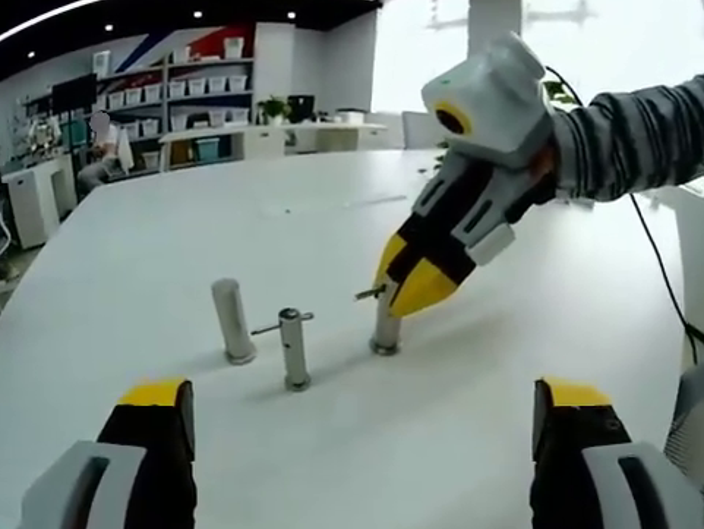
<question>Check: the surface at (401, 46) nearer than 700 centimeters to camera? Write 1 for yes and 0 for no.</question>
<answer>1</answer>
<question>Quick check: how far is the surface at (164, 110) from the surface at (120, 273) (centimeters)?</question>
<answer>around 493.7 centimeters</answer>
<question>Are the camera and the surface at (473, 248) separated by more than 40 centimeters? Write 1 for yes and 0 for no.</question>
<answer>0</answer>
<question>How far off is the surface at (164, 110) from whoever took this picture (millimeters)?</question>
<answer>around 3742 millimeters</answer>
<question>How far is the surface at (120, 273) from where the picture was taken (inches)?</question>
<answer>around 12.4 inches</answer>
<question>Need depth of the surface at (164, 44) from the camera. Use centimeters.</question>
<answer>around 344.3 centimeters</answer>
